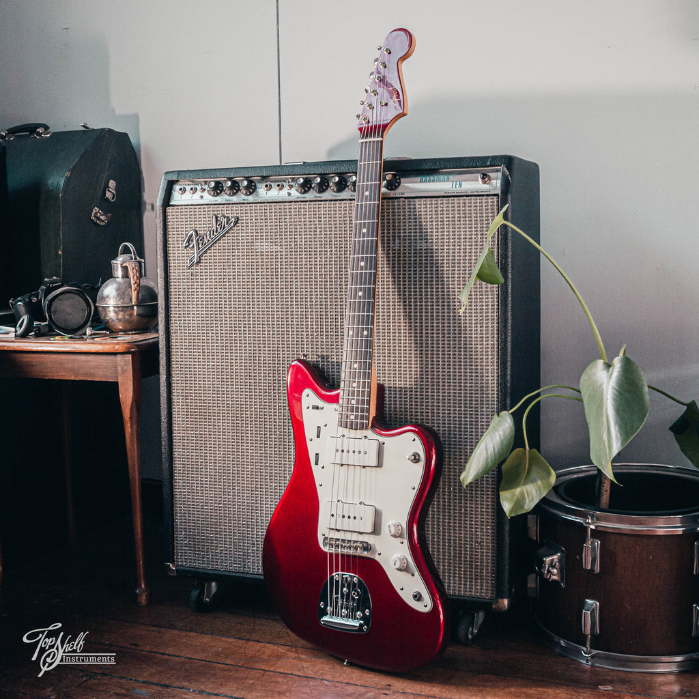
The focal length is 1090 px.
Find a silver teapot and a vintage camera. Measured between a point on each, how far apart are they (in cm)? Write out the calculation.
Silver teapot: pixel (127, 295), depth ≈ 212.9 cm
Vintage camera: pixel (53, 310), depth ≈ 210.9 cm
Difference in the image plane ≈ 14.3 cm
Depth difference = 212.9 - 210.9 = 2.0 cm
Straight-line distance = √(difference in the image plane² + depth difference²) = √(14.3² + 2.0²) = 14.4 cm
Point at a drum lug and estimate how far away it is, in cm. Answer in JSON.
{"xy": [590, 620], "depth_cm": 180.6}
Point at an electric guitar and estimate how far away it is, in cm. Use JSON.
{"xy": [360, 464], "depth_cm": 182.0}
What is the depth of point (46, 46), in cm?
260.2
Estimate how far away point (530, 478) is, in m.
1.758
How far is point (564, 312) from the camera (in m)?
2.193
